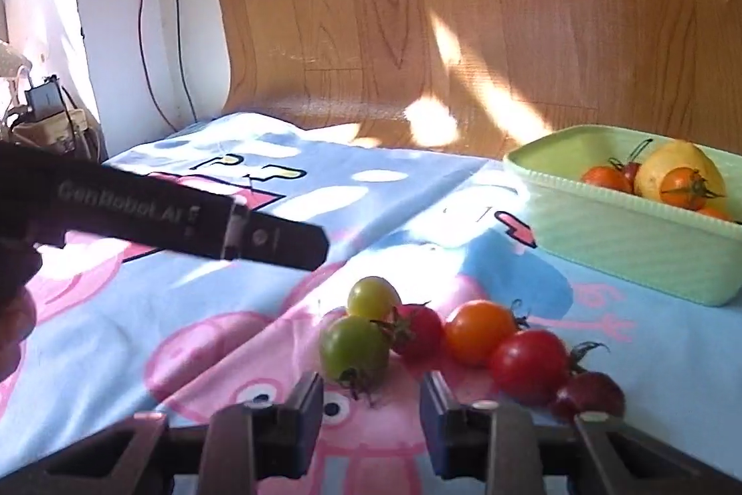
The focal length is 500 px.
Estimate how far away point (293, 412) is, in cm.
10.7
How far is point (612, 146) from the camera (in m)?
0.359
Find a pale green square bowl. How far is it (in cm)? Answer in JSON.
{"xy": [676, 251], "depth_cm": 21.6}
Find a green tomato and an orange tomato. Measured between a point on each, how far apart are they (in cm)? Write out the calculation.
Green tomato: at (371, 299), depth ≈ 21.7 cm
Orange tomato: at (479, 323), depth ≈ 19.7 cm
Gap across the image ≈ 4.4 cm
Depth gap = 21.7 - 19.7 = 2.0 cm
Straight-line distance = sqrt(gap across the image^2 + depth gap^2) = sqrt(4.4^2 + 2.0^2) = 4.8 cm
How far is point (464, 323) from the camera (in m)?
0.199
